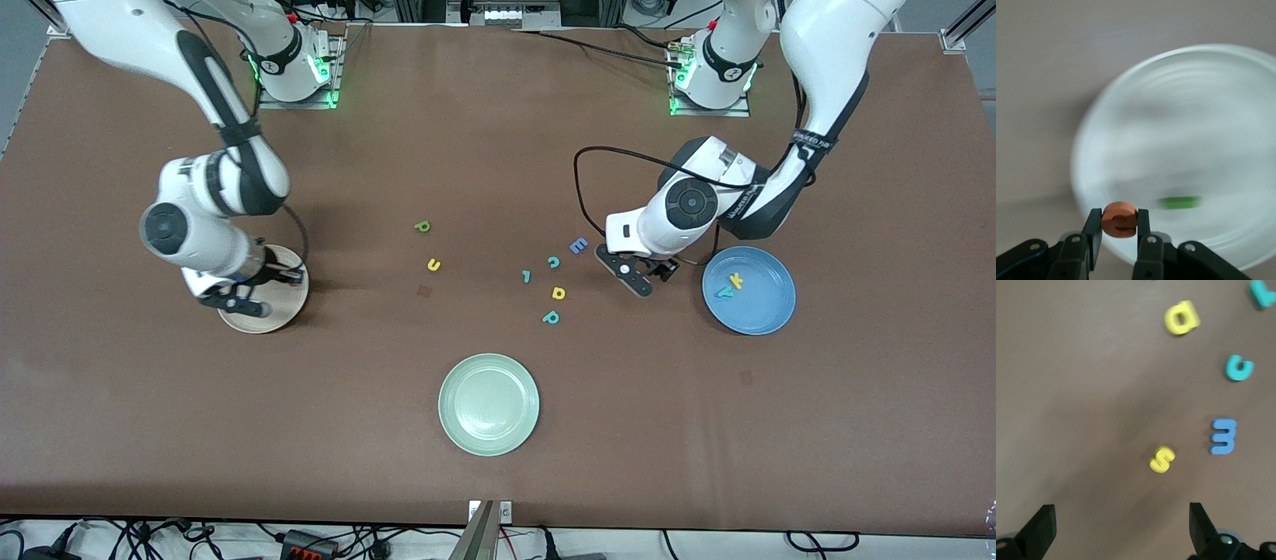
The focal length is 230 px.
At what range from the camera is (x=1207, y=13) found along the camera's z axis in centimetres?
17.1

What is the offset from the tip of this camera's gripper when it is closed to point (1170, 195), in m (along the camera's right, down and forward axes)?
(0.042, -0.009, 0.044)

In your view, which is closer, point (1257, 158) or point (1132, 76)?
point (1132, 76)

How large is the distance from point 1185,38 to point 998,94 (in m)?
0.165

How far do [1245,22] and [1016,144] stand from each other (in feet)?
0.717

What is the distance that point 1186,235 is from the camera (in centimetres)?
21.5

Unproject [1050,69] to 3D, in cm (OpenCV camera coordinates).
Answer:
(-7.1, -5.9, 18.8)

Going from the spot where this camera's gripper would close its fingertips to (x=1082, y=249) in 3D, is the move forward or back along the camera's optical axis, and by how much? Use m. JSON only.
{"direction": "back", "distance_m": 0.054}

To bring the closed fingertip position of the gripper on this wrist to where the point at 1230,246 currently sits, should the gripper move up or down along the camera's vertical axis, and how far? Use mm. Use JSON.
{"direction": "down", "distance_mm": 39}

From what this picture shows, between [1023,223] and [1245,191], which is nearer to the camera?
[1245,191]

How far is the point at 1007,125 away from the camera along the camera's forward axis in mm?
202

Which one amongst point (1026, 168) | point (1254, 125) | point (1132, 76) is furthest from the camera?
point (1026, 168)

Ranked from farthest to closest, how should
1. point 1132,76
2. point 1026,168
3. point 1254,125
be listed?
point 1026,168 → point 1254,125 → point 1132,76

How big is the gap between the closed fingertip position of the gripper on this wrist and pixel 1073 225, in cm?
8.5

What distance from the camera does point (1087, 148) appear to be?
18.0 centimetres

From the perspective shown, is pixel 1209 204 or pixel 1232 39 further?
pixel 1209 204

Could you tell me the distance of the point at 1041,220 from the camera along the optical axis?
0.743ft

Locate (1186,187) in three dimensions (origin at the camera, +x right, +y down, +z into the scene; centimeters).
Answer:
(4.6, 4.3, 20.5)

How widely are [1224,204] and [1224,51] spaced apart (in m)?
0.132

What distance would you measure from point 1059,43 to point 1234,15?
138mm

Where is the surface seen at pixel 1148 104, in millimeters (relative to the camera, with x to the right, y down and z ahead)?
(10, -29, 186)

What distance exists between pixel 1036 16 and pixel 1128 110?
104 millimetres

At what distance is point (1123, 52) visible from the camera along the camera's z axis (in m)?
0.182

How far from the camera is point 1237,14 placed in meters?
0.171

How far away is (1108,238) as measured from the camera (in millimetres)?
198

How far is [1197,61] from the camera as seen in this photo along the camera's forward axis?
0.168 m

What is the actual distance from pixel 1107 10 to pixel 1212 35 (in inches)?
3.29
